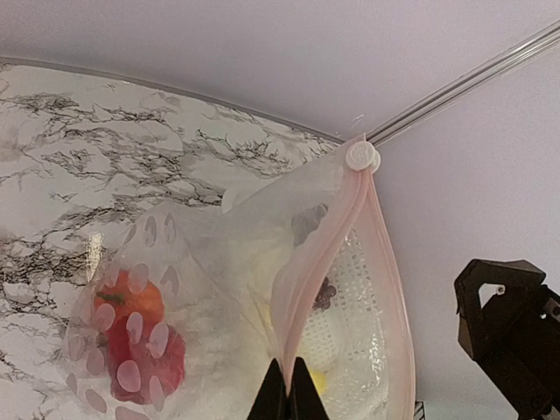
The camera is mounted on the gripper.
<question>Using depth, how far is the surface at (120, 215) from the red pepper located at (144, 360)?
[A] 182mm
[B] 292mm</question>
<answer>A</answer>
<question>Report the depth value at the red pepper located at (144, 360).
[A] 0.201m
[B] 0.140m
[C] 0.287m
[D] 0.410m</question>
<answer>C</answer>
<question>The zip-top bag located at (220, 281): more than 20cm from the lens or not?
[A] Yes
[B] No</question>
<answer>A</answer>
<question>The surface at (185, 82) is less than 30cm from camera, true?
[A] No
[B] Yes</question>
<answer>A</answer>
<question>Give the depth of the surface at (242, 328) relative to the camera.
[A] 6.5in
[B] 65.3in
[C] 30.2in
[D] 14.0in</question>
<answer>D</answer>
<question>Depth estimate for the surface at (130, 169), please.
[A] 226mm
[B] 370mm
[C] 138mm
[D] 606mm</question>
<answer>B</answer>
